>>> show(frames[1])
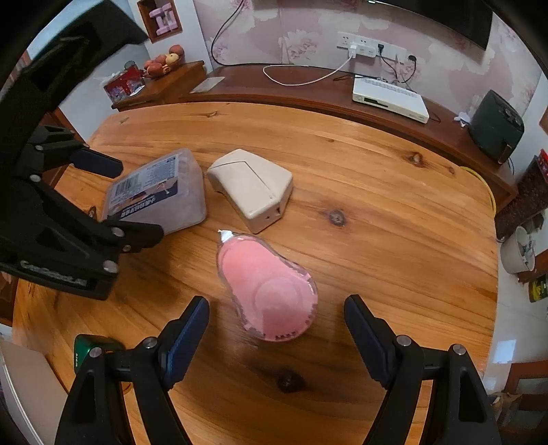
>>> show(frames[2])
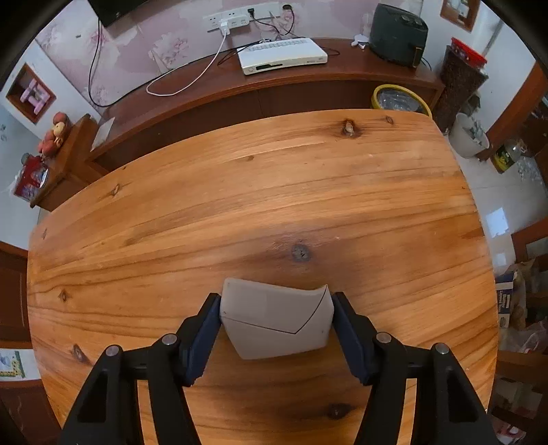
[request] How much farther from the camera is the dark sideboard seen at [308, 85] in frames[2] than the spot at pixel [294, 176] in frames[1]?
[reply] 0.456 m
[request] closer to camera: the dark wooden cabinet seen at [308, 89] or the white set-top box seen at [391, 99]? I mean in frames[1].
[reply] The white set-top box
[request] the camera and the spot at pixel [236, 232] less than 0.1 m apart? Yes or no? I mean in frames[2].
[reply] No
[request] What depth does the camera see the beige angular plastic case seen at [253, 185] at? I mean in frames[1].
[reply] ~0.133 m
